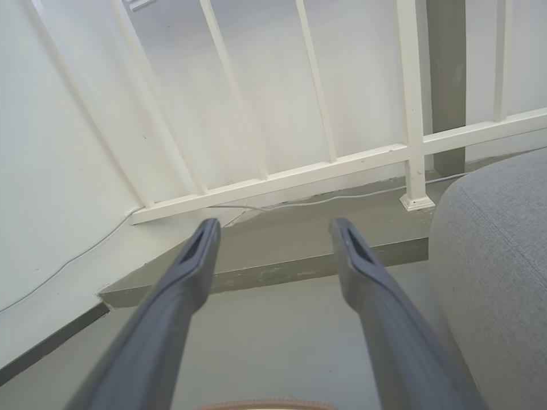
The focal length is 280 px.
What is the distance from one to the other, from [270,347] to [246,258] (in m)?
0.255

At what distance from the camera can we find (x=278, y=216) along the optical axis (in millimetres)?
951

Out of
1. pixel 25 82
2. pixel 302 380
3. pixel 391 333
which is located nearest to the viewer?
pixel 391 333

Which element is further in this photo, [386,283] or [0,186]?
[0,186]

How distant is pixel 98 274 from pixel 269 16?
0.938 metres

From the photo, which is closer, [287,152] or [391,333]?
[391,333]

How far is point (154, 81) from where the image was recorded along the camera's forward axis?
67.3 cm

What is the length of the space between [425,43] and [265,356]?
3.053 ft

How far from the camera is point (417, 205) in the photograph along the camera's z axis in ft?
2.475

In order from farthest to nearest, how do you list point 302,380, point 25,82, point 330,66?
point 330,66
point 25,82
point 302,380

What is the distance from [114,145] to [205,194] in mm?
297

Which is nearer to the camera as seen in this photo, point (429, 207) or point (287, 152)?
point (429, 207)

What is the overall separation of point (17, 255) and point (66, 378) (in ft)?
1.175

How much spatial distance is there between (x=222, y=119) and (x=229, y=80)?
302 mm

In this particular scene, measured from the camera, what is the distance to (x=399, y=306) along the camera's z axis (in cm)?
7.2

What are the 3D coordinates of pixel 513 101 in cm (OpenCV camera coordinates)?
(56.7, -24.6, 65.6)

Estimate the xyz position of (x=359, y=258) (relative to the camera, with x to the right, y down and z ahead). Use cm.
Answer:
(2.7, 1.7, 8.8)

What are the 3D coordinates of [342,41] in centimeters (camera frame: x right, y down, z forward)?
(20.0, -47.0, 80.4)

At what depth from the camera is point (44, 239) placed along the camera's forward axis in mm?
751

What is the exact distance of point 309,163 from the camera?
99.3 centimetres

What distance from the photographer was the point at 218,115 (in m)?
0.942

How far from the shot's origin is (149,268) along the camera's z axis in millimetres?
912

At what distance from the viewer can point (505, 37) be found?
56.3cm
